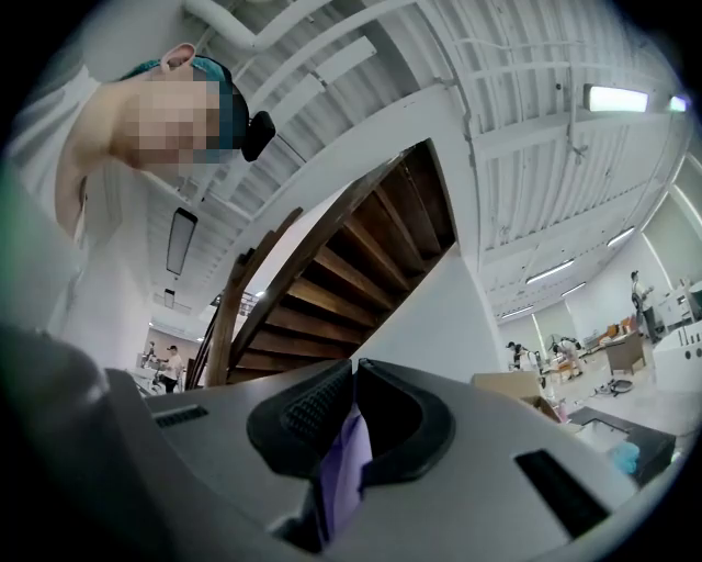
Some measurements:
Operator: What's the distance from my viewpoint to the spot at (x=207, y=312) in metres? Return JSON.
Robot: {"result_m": 3.68}
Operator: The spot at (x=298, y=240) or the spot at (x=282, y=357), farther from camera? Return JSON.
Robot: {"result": "spot at (x=282, y=357)"}
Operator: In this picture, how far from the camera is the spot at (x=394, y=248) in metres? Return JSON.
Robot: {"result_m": 1.38}
